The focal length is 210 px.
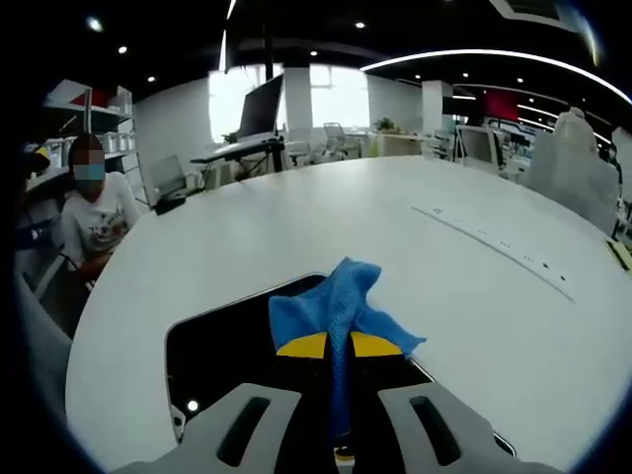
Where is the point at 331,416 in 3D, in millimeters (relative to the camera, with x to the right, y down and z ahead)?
(1, 83, 74)

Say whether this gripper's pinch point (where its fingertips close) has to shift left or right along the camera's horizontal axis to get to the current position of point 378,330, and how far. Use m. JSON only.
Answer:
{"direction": "right", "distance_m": 0.019}

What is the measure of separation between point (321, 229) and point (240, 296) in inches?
5.46

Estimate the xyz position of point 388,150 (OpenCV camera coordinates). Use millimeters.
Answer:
(1038, -1633, 3331)

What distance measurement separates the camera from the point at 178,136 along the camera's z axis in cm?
298.1

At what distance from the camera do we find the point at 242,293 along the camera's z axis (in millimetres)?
176

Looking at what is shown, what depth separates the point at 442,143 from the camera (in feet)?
11.157

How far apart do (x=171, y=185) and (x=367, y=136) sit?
364.0cm

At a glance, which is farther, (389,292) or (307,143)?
(307,143)

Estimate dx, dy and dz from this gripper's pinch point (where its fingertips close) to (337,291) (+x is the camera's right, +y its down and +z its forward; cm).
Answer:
(-0.7, -2.4, 0.2)

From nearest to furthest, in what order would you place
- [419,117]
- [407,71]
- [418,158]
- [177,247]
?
[177,247]
[418,158]
[407,71]
[419,117]

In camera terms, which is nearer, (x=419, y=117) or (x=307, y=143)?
(x=307, y=143)

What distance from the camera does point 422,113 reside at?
523.7cm

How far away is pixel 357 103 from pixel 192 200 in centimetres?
537.2

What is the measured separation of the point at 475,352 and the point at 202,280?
0.845 ft

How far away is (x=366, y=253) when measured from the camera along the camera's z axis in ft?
0.727

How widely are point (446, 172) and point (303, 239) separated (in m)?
0.572

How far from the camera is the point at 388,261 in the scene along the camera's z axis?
0.206 metres

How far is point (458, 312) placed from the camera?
13.9 cm

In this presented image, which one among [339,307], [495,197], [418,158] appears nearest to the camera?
[339,307]

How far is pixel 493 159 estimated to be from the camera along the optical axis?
1165 millimetres

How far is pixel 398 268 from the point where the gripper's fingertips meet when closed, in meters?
0.093

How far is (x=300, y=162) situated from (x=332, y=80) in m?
2.379

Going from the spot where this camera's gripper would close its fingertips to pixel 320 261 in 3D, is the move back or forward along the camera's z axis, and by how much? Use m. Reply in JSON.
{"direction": "forward", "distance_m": 0.087}

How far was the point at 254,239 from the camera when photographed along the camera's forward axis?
26.1 cm

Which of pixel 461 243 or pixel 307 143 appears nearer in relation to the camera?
pixel 461 243

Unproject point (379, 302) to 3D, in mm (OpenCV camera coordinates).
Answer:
(40, 48, 160)
